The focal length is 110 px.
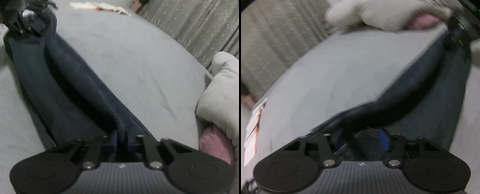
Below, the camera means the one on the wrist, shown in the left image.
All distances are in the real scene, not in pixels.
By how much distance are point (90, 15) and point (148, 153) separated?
0.846 metres

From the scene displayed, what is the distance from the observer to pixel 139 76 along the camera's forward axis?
0.343 metres

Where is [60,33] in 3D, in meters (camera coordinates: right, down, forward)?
(-0.226, -0.249, 0.355)

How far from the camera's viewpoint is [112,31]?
1.665 feet

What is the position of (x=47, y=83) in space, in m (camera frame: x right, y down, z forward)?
(-0.126, -0.026, 0.174)

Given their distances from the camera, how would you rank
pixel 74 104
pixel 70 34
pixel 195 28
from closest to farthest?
pixel 74 104
pixel 70 34
pixel 195 28

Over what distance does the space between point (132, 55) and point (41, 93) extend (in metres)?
0.340

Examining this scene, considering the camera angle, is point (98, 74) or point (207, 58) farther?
point (207, 58)

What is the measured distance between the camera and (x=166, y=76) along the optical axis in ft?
1.350

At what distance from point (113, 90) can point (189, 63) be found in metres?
0.730

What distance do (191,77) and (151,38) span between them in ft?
1.162

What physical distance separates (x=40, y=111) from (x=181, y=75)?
0.553 meters

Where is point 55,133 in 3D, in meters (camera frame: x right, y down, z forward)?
(-0.092, 0.051, 0.140)

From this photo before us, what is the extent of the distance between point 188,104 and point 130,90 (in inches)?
9.19

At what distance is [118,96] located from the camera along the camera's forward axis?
0.854 feet

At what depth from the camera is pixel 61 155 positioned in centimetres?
5.9

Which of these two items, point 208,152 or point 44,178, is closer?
point 44,178

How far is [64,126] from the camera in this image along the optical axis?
148 millimetres

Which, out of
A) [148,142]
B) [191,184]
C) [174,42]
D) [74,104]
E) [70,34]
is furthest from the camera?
[174,42]

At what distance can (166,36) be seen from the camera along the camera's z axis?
959mm

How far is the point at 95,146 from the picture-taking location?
77 mm

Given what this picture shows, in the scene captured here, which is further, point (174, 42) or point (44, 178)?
point (174, 42)

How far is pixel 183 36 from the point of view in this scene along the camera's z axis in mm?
1639
